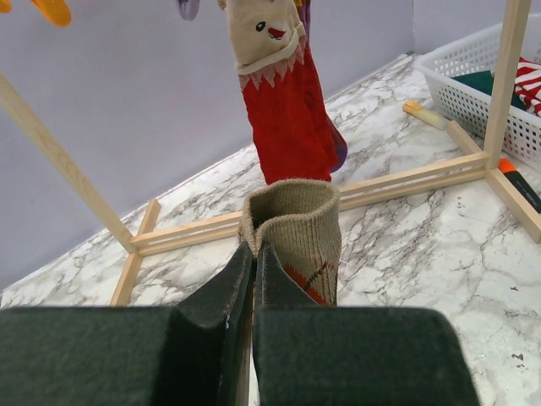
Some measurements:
Distance of the tan cuff located at <296, 241> from camera < 30 cm?
(A) Yes
(B) No
A
Depth to the spot at <523, 142>, please.
(A) 26.9 cm
(B) 15.9 cm
(C) 45.6 cm
(D) 9.3 cm
C
Which is closer to where the photo was taken from, the spot at <506, 268> or the spot at <87, 240>?
(A) the spot at <87, 240>
(B) the spot at <506, 268>
B
Answer this for the image: the spot at <271, 207> closer to the camera than the spot at <22, 343>?
(A) Yes
(B) No
B
How far does the spot at <433, 366> lie from the point of view of this shot?
(A) 3.0 cm
(B) 5.5 cm
(C) 1.6 cm
A
Is the spot at <492, 331> more than 80 cm from where the picture was taken?
(A) Yes
(B) No
B
how far between the spot at <87, 240> and the tan cuff located at <296, 241>
(A) 98.3 cm
(B) 142.6 cm
(C) 67.8 cm
C
